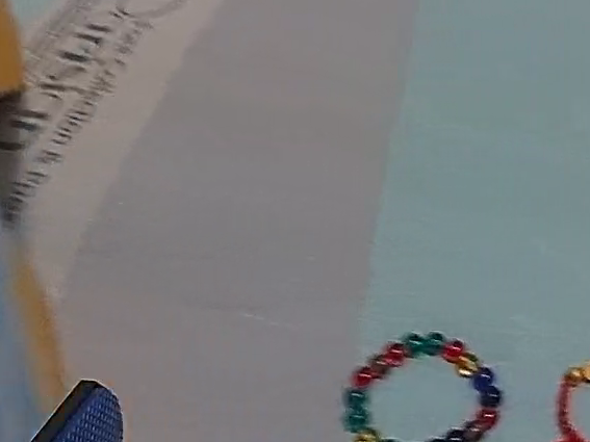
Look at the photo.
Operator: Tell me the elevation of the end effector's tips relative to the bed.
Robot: The tips are 5.1 inches up.
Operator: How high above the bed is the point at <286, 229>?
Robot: Its height is 0.0 inches.
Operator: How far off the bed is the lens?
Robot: The camera is at 10.0 inches.
